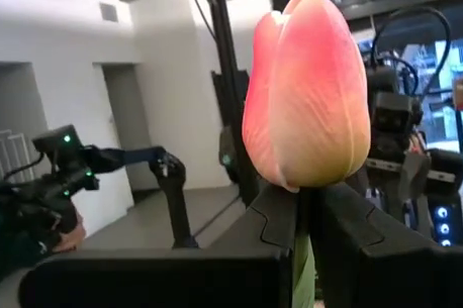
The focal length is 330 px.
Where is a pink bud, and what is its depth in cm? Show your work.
Pixel: (306, 89)
Opposite edges: (247, 94), (366, 84)
Size in pixels = sqrt((366 - 247)^2 + (94 - 84)^2) = 119 px
Physical size ≈ 3.1 cm
Depth = focal length * physical size / size in pixels = 330 * 3.1 / 119 = 8.6 cm
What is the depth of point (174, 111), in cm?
440.4
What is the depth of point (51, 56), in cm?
351.5
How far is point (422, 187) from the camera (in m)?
0.379
